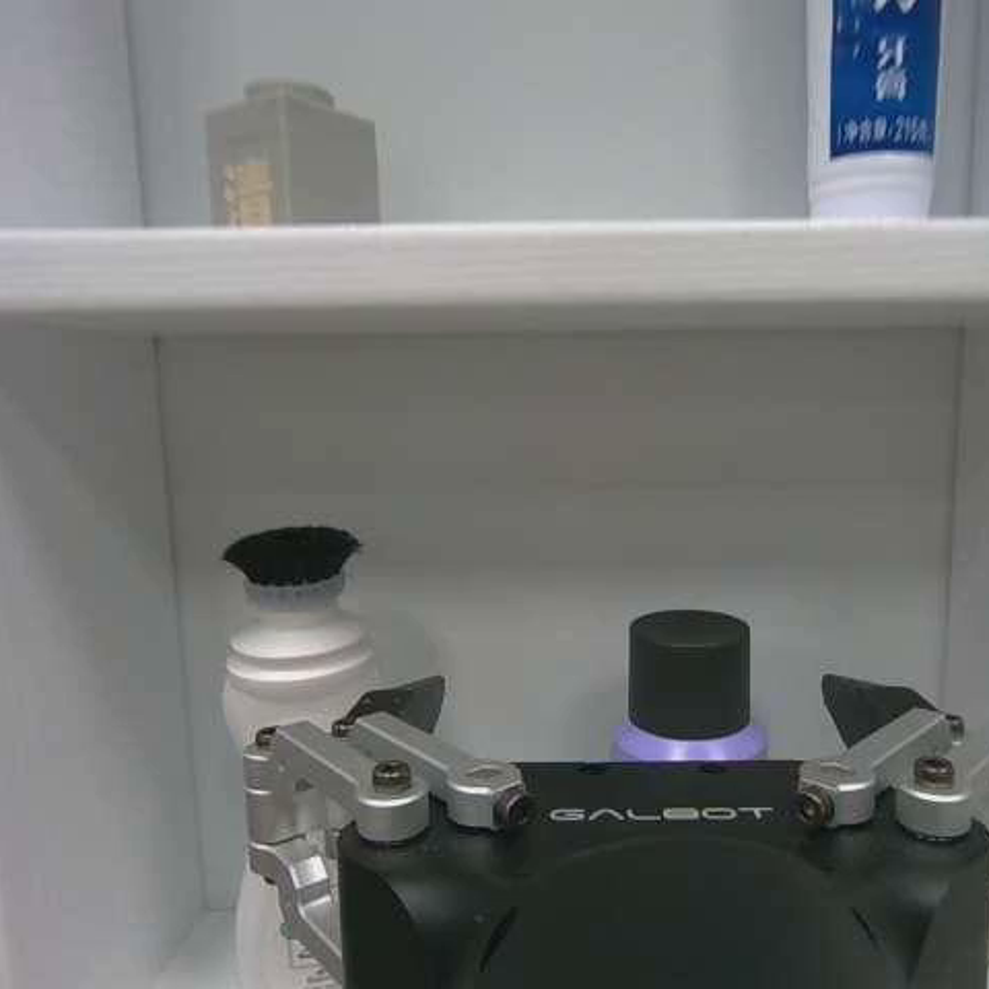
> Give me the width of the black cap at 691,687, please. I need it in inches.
1.3 in
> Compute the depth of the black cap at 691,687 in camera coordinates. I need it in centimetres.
21.3 cm
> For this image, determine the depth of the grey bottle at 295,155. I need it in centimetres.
20.5 cm
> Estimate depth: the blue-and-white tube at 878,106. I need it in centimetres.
21.2 cm
